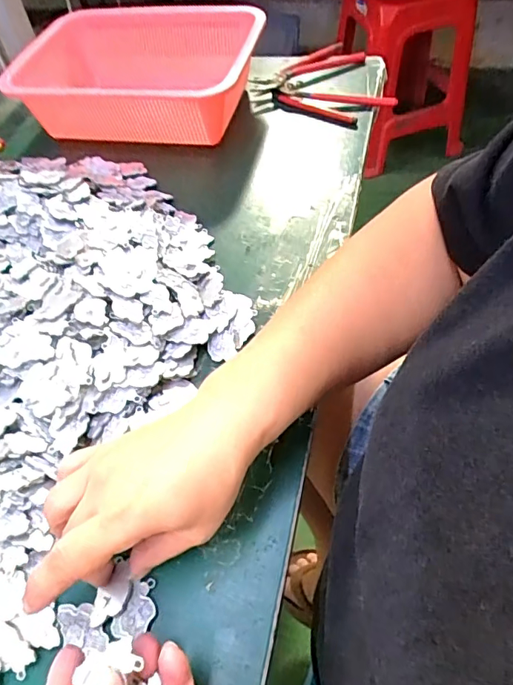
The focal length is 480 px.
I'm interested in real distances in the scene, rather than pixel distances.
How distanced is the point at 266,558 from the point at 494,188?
235mm

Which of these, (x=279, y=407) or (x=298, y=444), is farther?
(x=298, y=444)

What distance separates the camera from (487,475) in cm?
16.4

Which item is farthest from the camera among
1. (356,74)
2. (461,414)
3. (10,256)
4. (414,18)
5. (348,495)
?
(414,18)

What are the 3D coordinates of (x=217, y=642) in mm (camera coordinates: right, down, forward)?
(-21, 165, 256)

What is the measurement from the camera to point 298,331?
0.28 m

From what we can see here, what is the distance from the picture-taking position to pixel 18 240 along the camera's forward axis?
1.478 ft

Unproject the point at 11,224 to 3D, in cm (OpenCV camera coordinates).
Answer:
(-23.5, -11.3, 45.6)

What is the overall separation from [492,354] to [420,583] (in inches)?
3.43

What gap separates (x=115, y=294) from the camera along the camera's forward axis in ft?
1.18

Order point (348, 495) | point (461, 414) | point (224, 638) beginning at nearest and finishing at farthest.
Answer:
point (461, 414), point (224, 638), point (348, 495)

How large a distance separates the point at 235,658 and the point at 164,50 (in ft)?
2.11

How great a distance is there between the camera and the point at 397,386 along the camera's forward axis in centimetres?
21.9

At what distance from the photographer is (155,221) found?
1.437 ft

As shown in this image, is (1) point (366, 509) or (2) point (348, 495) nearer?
(1) point (366, 509)

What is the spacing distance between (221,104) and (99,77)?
0.872 feet

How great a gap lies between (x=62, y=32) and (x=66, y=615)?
2.075 feet

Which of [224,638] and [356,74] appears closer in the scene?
[224,638]

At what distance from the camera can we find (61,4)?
4.834 ft

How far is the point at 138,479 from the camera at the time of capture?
22.9 centimetres

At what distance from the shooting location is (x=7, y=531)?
281mm

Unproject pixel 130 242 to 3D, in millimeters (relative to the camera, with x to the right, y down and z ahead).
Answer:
(-108, -85, 409)

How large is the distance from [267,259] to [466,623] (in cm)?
32.1
